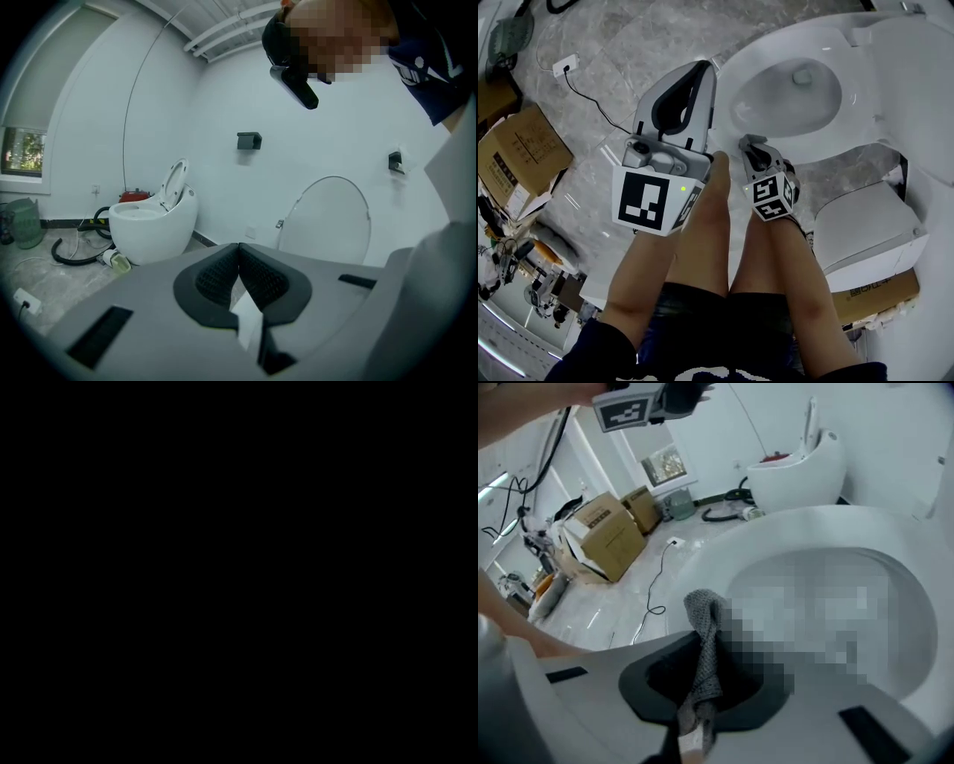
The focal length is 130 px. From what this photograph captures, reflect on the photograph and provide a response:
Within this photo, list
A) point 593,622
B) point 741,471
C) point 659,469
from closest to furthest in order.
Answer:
1. point 593,622
2. point 741,471
3. point 659,469

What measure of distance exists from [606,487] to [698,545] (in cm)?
263.6

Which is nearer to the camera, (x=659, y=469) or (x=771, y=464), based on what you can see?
(x=771, y=464)

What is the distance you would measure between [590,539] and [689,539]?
82.2cm

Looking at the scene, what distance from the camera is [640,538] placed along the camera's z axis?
50.01 inches

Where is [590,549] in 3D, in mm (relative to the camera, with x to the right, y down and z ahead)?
(-949, -167, 766)

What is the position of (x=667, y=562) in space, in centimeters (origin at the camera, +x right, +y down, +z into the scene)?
(-37.6, -8.4, 100.4)

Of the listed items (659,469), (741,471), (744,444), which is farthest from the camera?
(659,469)

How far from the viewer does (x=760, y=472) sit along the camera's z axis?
0.699 metres

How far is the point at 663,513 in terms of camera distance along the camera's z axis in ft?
5.568

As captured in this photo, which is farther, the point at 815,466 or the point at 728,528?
the point at 728,528

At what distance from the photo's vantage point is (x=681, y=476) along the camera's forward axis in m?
1.629

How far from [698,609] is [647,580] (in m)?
0.962

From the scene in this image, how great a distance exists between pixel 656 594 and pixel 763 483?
3.274ft

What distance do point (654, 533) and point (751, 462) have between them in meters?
1.446

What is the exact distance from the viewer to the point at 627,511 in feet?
3.521

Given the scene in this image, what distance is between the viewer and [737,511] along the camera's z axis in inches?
51.28

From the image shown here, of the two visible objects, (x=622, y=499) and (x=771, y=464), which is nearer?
(x=771, y=464)

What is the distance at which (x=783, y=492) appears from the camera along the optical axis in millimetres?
712

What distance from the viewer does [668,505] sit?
56.61 inches

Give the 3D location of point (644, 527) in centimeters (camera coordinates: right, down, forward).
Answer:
(-88.3, -57.4, 148.0)

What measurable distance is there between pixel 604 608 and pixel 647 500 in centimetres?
141.8

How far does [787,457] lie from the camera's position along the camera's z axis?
30.76 inches
